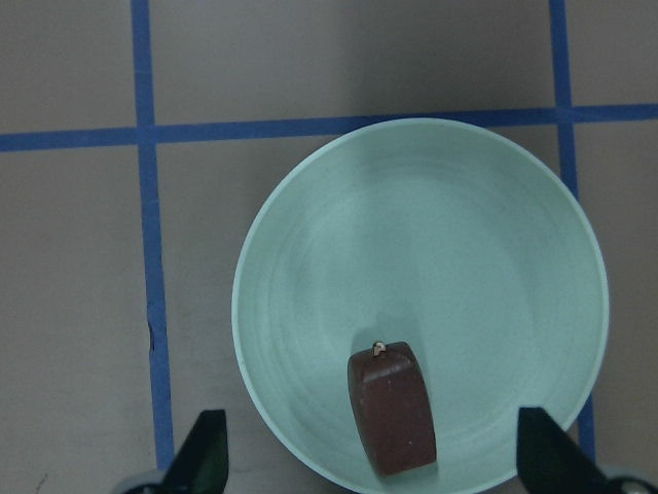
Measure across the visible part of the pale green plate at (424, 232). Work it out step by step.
Actual span ≈ 19.8 cm
Opposite edges: (232, 306), (608, 306)
Apparent span = 608 − 232 = 376 px
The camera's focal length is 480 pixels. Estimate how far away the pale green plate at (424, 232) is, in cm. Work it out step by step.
Distance = focal length × actual span ÷ apparent span = 480 × 19.8 ÷ 376 = 25.3 cm
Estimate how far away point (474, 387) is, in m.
0.271
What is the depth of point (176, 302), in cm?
26.4
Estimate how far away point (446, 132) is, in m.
0.252
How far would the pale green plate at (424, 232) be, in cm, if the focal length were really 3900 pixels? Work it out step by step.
Distance = focal length × actual span ÷ apparent span = 3900 × 19.8 ÷ 376 = 205.4 cm
